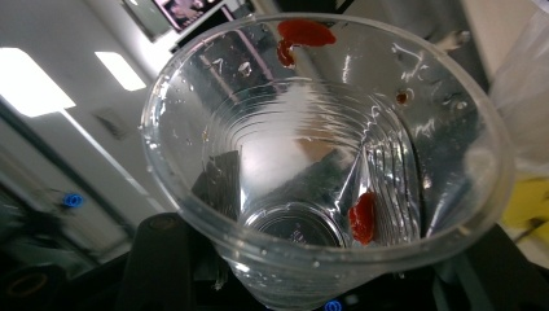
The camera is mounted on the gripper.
<question>Report the depth value at the spot at [534, 204].</question>
<answer>21.5 cm</answer>
<question>Distance, the spot at [540, 180] to the spot at [534, 204]?</question>
<answer>2.0 cm</answer>
<question>Please report the distance between the lens and the spot at [523, 169].</question>
<answer>20.4 cm</answer>
<question>Find the depth of the spot at [528, 209].</question>
<answer>21.7 cm</answer>
<question>What depth would a depth sensor at the camera report for the spot at [527, 188]?</question>
<answer>21.2 cm</answer>
<question>What's the camera's distance to the spot at [540, 180]?</question>
<answer>20.7 cm</answer>
